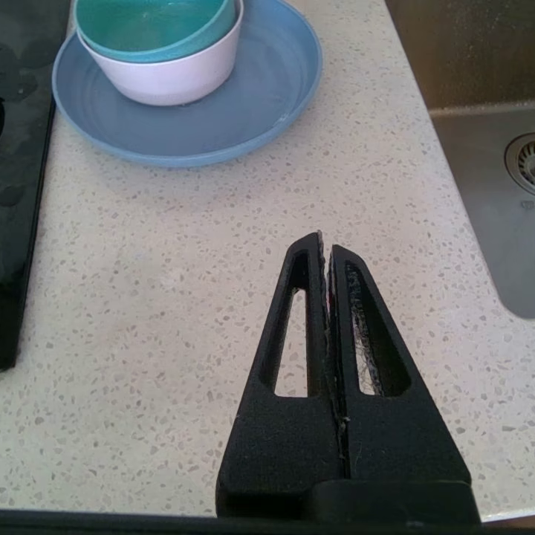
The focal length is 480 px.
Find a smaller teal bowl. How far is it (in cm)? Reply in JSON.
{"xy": [135, 30], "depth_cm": 37.5}
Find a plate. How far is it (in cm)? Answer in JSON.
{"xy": [201, 132], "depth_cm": 36.3}
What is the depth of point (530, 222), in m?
0.583
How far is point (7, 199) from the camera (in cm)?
33.7
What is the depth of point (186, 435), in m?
0.264
